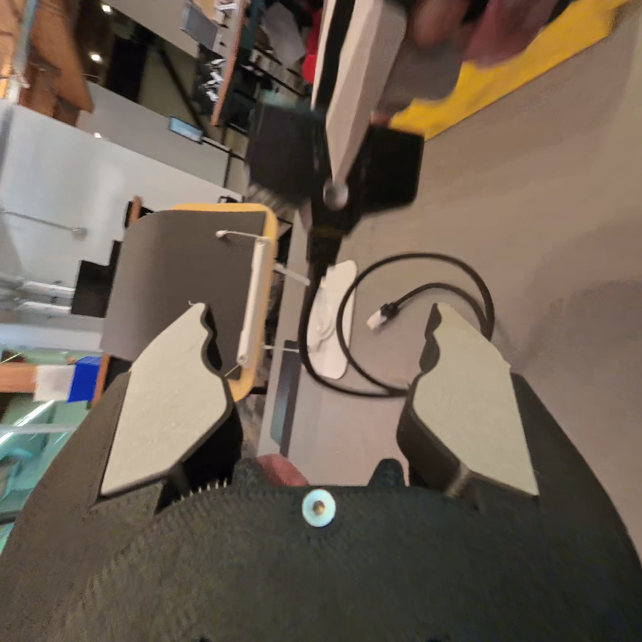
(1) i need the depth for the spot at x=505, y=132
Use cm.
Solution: It's 30.1 centimeters away.
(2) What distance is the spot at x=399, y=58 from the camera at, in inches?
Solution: Roughly 4.6 inches from the viewpoint.
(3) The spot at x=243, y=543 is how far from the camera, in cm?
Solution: Estimated at 4.5 centimeters.
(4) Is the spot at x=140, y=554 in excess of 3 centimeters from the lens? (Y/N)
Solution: Y.
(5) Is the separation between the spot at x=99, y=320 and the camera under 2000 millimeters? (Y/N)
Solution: N.
